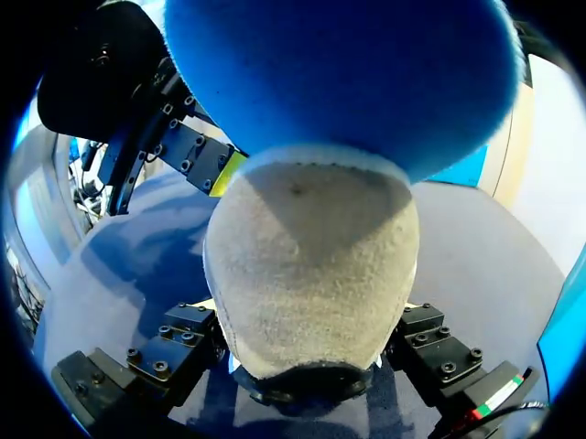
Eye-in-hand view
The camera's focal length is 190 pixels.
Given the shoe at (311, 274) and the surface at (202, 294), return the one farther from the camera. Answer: The surface at (202, 294) is farther.
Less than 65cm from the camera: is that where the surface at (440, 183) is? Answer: Yes.
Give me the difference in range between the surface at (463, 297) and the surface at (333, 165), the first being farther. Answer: Looks like 7.3cm.
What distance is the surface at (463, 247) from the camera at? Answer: Estimated at 19.1cm.
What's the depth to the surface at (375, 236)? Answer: Maybe 5.5cm.
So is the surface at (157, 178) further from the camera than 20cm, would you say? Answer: Yes.
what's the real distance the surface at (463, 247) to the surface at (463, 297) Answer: I get 9.2cm.
